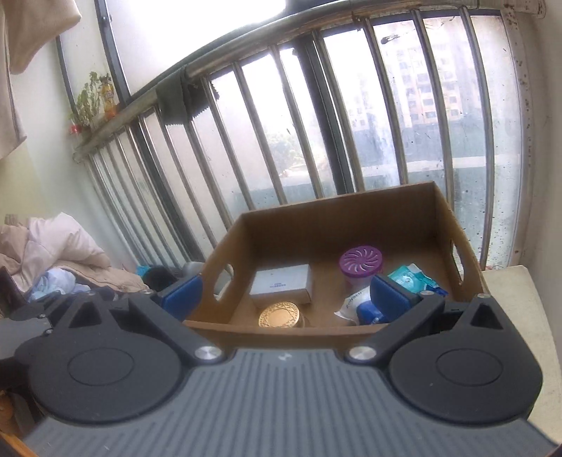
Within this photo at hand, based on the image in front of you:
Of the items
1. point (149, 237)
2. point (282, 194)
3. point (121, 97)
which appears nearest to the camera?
point (282, 194)

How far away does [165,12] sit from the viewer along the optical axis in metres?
0.759

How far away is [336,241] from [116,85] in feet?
4.099

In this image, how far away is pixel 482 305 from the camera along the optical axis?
7.3 cm

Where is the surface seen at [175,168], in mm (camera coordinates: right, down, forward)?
(-444, -198, 1006)

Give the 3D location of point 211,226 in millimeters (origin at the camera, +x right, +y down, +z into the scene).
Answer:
(-304, 40, 1079)

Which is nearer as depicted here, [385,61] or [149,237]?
[385,61]

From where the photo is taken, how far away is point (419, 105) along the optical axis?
1.907 feet

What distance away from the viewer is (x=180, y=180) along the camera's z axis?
1.029 metres

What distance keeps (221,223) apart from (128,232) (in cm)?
85.8

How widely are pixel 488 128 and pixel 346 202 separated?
1.517 feet

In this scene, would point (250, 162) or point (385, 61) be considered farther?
point (250, 162)

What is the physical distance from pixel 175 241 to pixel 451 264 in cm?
120.9

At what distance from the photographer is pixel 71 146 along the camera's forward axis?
4.171 feet

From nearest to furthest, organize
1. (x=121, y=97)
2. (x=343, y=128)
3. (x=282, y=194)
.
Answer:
(x=343, y=128)
(x=282, y=194)
(x=121, y=97)

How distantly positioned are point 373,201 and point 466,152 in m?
0.383

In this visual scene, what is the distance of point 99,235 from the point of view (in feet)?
4.812

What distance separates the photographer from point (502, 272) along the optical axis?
0.337 metres

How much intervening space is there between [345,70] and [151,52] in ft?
2.811

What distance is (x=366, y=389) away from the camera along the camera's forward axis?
46 mm

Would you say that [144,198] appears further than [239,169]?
Yes

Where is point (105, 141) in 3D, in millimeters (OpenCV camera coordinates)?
(-943, -399, 1120)

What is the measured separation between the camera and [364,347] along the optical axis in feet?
0.205
